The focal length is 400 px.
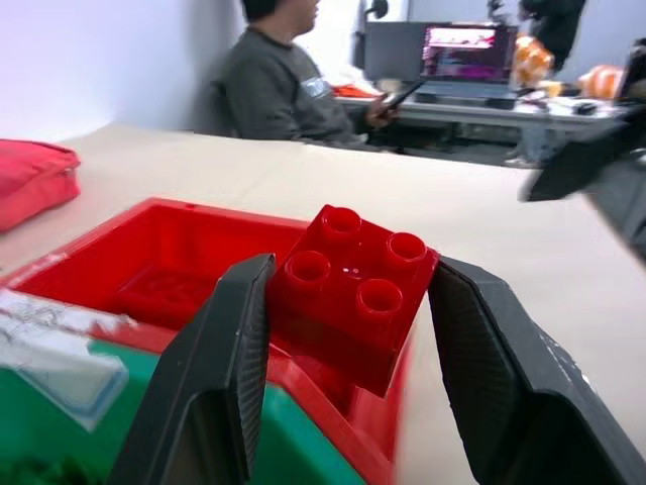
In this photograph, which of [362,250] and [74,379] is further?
[74,379]

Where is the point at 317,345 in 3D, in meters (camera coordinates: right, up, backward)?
(-0.001, -0.023, -0.092)

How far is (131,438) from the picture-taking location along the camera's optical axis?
0.175ft

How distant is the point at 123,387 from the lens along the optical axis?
0.132 m

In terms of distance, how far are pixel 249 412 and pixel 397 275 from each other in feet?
0.146

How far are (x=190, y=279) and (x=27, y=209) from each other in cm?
24.4

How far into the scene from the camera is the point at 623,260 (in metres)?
0.387

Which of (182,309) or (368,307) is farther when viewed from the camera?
(182,309)

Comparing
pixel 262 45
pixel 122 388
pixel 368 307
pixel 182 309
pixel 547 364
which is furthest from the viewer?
pixel 262 45

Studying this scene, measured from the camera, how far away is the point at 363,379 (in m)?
0.090

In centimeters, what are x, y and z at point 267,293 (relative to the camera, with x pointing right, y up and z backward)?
(-1.2, -1.1, -9.0)

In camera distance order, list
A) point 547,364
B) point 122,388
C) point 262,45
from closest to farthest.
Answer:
point 547,364
point 122,388
point 262,45

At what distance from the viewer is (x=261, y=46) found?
937 millimetres

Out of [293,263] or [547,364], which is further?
[293,263]

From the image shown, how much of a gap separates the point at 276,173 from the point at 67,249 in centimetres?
40.5

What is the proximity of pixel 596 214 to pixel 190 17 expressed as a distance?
2.875 ft

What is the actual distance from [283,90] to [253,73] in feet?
0.256

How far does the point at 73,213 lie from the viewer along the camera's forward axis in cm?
46.3

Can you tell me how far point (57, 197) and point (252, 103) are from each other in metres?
0.589

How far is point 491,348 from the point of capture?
6.5cm

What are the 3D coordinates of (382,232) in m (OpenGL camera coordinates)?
(0.015, 0.003, -0.097)

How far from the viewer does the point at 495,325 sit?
0.217 ft

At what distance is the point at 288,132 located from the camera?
95.3 cm
